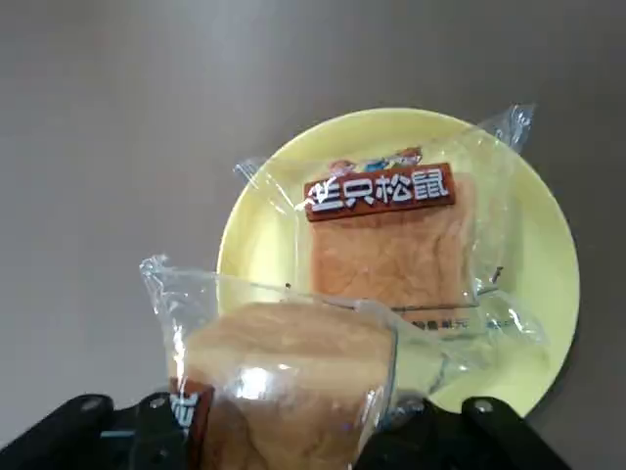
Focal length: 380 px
[request] What's the distance from my viewpoint to the yellow plate located at (x=548, y=294)?
[reply] 19.4 centimetres.
[request] What's the distance from my viewpoint to the spot at (x=463, y=219)?
[reply] 18.5 centimetres.
[request] What's the distance from my viewpoint to the spot at (x=333, y=16)?
[reply] 22.3 centimetres.
[request] What's the distance from my viewpoint to the spot at (x=457, y=30)?
[reply] 21.3 centimetres.
[request] What's the distance from my viewpoint to the spot at (x=139, y=81)?
[reply] 24.0 centimetres.
[request] What's the distance from my viewpoint to the spot at (x=117, y=312)?
[reply] 24.0 centimetres.
[request] Tell me the distance from the camera to the spot at (x=206, y=217).
[reply] 23.3 centimetres.
[request] What is the true 3D distance from the yellow plate located at (x=548, y=294) to the spot at (x=333, y=16)?
[reply] 19.6 centimetres.
